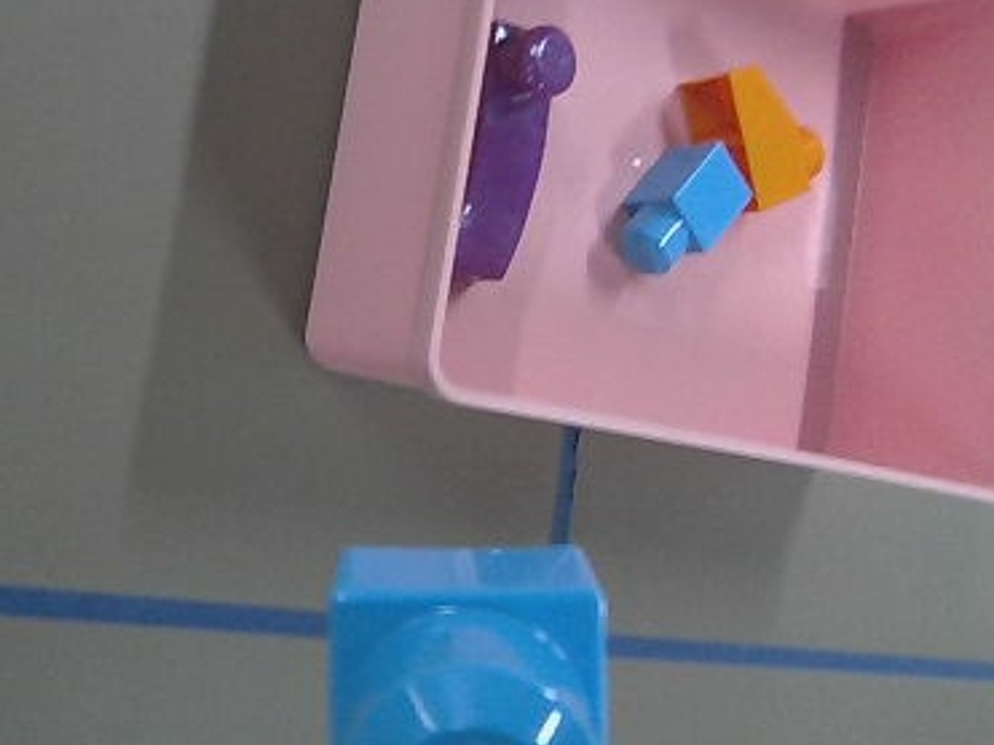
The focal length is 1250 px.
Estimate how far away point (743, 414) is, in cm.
59.4
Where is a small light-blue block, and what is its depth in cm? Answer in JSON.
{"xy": [467, 649], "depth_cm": 15.4}
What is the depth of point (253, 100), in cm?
46.2
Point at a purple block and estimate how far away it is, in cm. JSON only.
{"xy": [531, 60], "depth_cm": 45.6}
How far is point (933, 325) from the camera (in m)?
0.594
